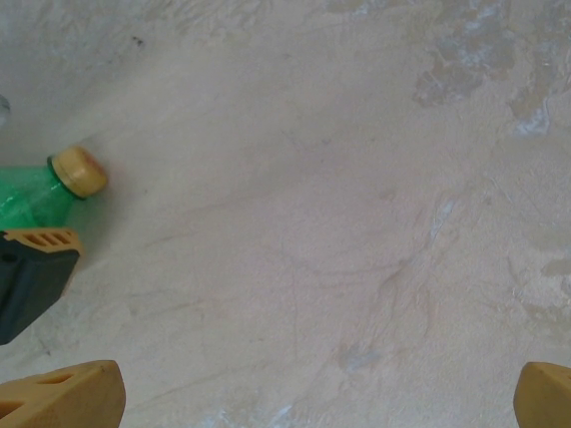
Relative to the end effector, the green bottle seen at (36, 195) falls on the left.
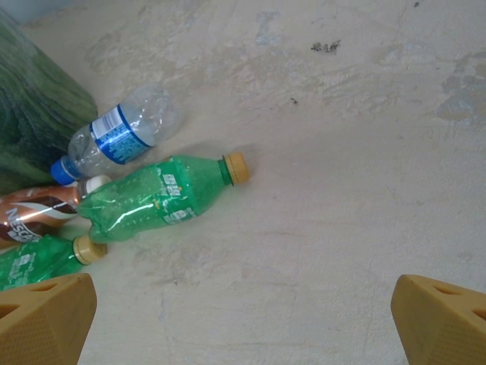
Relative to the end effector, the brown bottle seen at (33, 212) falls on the left.
